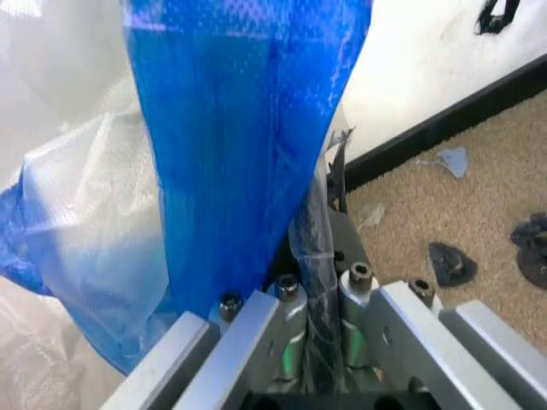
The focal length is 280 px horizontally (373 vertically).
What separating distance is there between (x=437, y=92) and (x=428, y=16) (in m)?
0.104

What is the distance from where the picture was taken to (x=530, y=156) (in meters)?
0.420

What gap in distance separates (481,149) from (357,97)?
227 mm

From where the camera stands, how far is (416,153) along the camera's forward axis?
1.623ft

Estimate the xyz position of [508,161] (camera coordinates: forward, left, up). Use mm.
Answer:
(431, -379, 53)

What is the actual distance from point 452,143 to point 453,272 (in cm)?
18.9

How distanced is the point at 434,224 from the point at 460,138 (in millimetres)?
140

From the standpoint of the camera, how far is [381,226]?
0.469m

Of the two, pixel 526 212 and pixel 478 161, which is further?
pixel 478 161

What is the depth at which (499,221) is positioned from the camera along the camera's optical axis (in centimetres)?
39.6

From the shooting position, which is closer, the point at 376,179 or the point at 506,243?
the point at 506,243

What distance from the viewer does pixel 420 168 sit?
0.488m

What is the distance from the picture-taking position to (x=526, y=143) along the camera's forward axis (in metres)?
0.434

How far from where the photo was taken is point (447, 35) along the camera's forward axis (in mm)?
393

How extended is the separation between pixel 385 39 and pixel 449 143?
0.207m

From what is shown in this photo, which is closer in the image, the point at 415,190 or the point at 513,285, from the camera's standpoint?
the point at 513,285

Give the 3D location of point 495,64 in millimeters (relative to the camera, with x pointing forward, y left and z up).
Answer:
(431, -357, 167)

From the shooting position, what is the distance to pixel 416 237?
17.14 inches

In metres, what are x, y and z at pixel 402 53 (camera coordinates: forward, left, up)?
(0.398, -0.193, 0.166)

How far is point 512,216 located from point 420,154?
15.4cm

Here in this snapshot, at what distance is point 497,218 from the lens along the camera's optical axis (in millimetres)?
399
